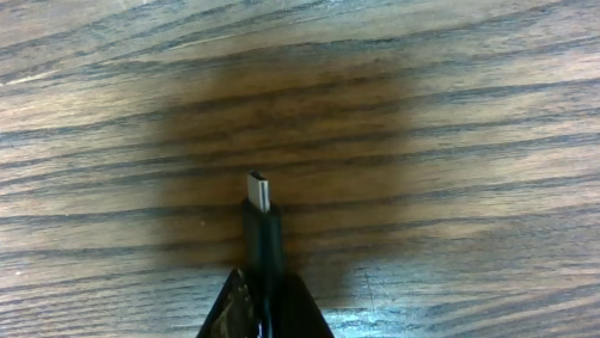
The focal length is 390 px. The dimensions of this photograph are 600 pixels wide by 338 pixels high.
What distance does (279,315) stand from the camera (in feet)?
0.282

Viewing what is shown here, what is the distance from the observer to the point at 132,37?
85 mm

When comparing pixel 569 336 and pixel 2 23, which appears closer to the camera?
pixel 2 23

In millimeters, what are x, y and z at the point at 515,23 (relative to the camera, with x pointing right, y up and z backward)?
(46, 31, -84)

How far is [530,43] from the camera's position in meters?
0.085

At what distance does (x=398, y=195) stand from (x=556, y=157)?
0.120ft

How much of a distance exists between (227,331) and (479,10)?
81mm

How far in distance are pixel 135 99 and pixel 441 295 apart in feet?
0.294

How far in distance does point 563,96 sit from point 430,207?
0.038 m

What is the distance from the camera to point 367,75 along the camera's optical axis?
8.7 cm

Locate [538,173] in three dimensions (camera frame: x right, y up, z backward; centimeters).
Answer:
(5.5, -0.1, -9.3)

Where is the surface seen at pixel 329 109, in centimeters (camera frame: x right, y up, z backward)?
(0.7, 1.4, -8.9)

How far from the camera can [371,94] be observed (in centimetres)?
8.8

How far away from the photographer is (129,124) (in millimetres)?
90

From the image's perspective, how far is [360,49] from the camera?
0.085 metres

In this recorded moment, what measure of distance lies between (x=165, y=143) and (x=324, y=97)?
39 mm

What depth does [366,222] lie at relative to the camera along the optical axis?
9.6cm

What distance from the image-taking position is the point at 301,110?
89mm

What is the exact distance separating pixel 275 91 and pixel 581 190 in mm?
75
